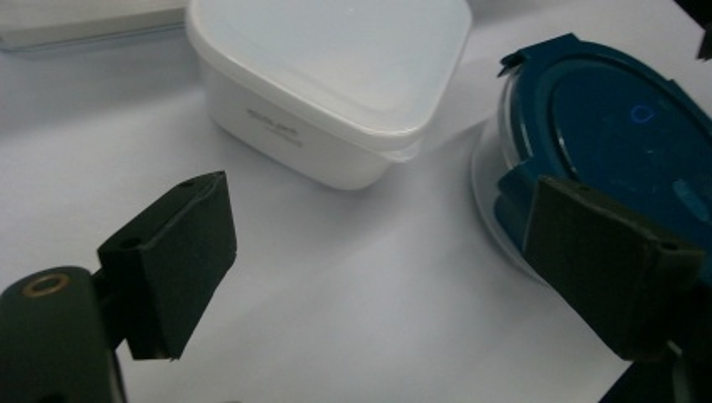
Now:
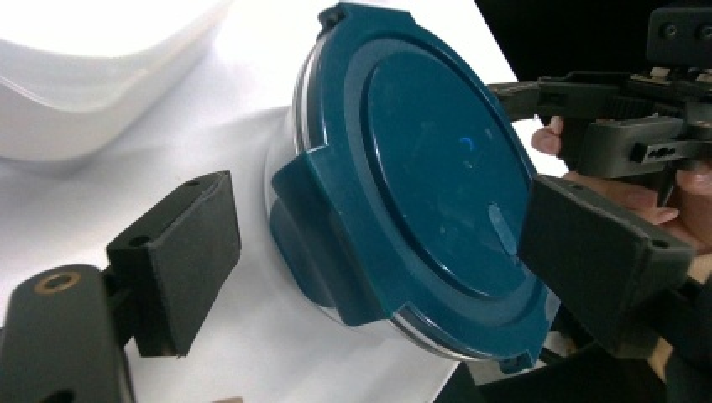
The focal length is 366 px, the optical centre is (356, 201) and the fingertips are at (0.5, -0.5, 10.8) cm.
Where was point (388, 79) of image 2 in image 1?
[567, 92]
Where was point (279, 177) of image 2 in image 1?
[504, 182]
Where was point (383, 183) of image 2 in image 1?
[572, 172]
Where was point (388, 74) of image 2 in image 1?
[566, 88]
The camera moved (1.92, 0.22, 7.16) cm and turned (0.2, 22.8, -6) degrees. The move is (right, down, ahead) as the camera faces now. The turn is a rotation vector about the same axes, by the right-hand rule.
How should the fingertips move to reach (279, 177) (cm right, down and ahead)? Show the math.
Same point in image 1: (504, 182)
Lens distortion: small
Without the rotation = (504, 182) rotated by (-0.2, -22.8, 6) degrees = (352, 192)
Parallax in x = 352 − 279 = 73 px
Pixels from centre = 352 − 356 = -4 px
Depth = (focal length × move right − pixels from centre × move ahead) ÷ parallax = (366 × 1.92 − (-4) × 7.16) ÷ 73 = (702.72 − (-28.64)) ÷ 73 = 731.36 ÷ 73 = 10.0 cm
Right of the camera = (x − centre x) × depth ÷ focal length = (279 − 356) × 10.0 ÷ 366 = -2.1 cm
Down from the camera = (y − centre y) × depth ÷ focal length = (177 − 201) × 10.0 ÷ 366 = -0.7 cm
From the fingertips = (right, down, depth) − fingertips = (-2.1, -0.7, 10.0) − (0.5, -0.5, 10.8) = (-2.6, -0.2, -0.8) cm
Between the fingers? maybe
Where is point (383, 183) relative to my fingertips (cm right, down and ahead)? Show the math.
Same point in image 1: (572, 172)
Lens distortion: small, but the shift is too small to rely on once the turn is undone
Estimated depth ≈ 11.3 cm
Right of the camera = (x − centre x) × depth ÷ focal length = (383 − 356) × 11.3 ÷ 366 = 0.8 cm
Down from the camera = (y − centre y) × depth ÷ focal length = (183 − 201) × 11.3 ÷ 366 = -0.6 cm
From the fingertips = (right, down, depth) − fingertips = (0.8, -0.6, 11.3) − (0.5, -0.5, 10.8) = (0.3, -0.1, 0.5) cm
Between the fingers? maybe
